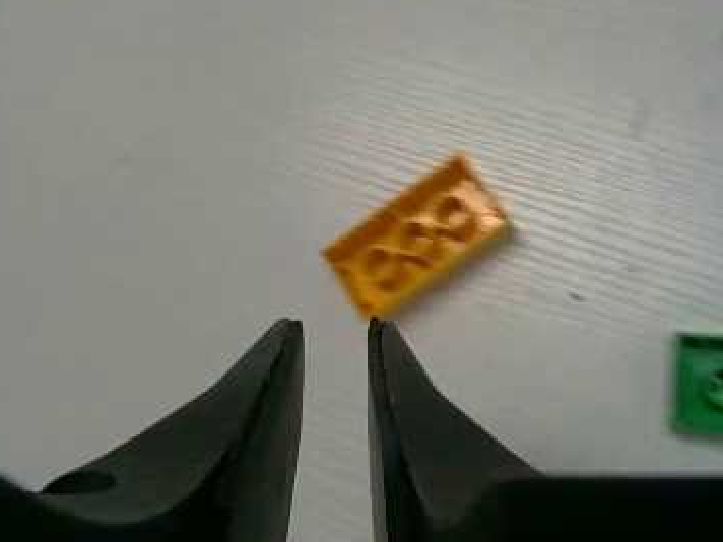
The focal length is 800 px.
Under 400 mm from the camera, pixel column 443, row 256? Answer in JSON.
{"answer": true}

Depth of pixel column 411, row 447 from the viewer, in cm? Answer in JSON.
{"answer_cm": 8.8}

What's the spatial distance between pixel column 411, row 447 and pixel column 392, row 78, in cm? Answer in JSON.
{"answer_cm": 24.8}

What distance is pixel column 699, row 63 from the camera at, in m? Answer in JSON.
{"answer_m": 0.283}

